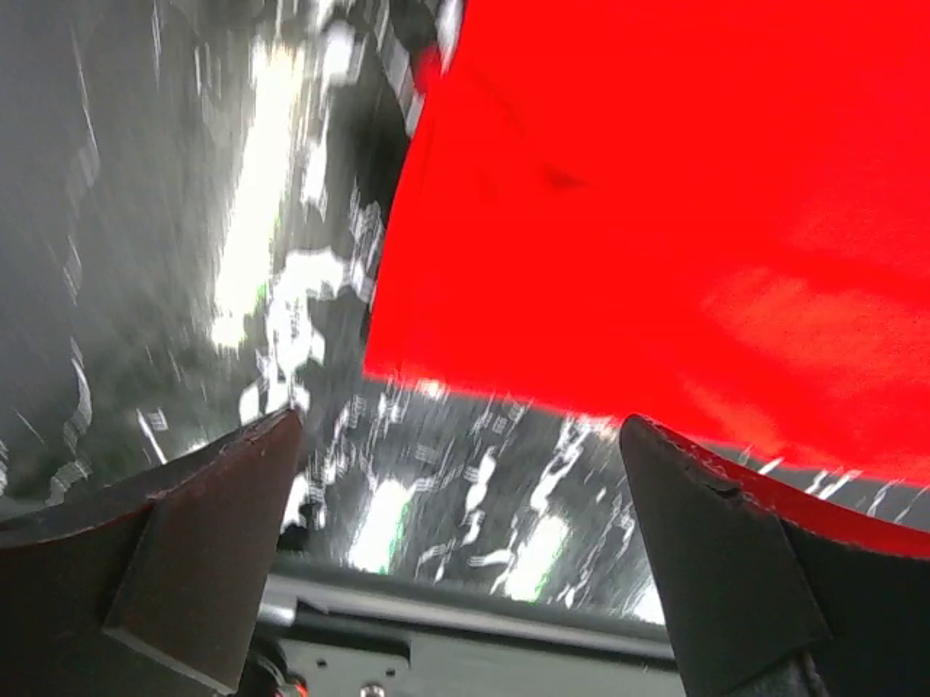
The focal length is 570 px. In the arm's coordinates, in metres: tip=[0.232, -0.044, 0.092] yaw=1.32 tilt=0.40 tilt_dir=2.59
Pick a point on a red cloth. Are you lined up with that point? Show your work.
Red cloth: pixel (660, 214)
Going straight down, the gripper lands at: (434, 300)
Error right in the picture ≈ 0.087 m
Error up in the picture ≈ 0.034 m
Picture right, in the arm's axes = (cos(yaw), sin(yaw)) = (cos(1.32), sin(1.32)) = (0.248, 0.969)
Picture up, in the arm's axes = (-sin(yaw), cos(yaw)) = (-0.969, 0.248)
Move = error right × picture right + error up × picture up = 0.087 × (0.248, 0.969) + 0.034 × (-0.969, 0.248) = (-0.011, 0.093) m
Goal = tip + move = (0.232, -0.044) + (-0.011, 0.093) = (0.221, 0.049) m
Length of the move = √((-0.011)² + 0.093²) = 0.094 m
Lined up (within 0.02 m)? 0.094 ≥ 0.02, so no
